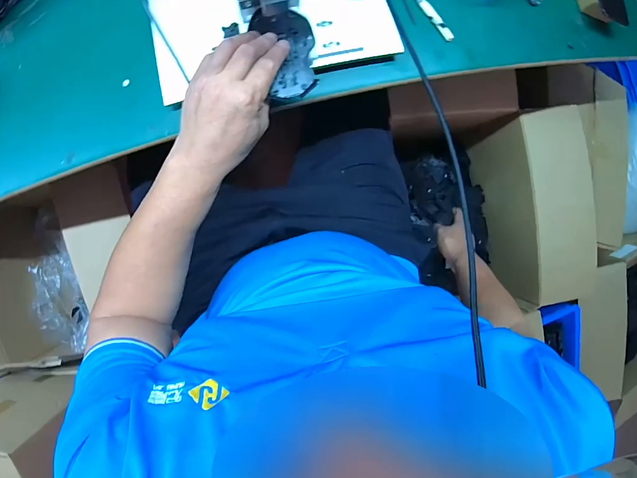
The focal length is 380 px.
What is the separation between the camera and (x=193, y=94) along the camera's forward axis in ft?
1.123

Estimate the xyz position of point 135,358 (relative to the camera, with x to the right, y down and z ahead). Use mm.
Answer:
(-167, 115, 314)

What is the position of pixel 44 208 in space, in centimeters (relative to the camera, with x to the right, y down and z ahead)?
(-94.5, -9.1, 106.5)

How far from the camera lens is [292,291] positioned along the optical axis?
1.263 feet

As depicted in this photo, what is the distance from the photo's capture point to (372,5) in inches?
16.42

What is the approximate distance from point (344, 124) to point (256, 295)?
1.295 ft

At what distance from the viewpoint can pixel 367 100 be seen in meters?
0.669

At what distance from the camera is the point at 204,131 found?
343 mm

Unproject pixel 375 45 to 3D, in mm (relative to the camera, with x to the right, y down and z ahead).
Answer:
(75, -237, 425)

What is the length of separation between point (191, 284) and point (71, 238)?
416 millimetres

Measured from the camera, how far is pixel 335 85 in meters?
0.444

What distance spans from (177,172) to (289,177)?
0.864ft

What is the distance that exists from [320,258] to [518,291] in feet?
2.482

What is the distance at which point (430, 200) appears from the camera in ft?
3.443

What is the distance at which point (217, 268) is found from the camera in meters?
0.557

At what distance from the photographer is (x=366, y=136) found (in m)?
0.672

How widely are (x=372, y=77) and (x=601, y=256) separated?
80.9cm
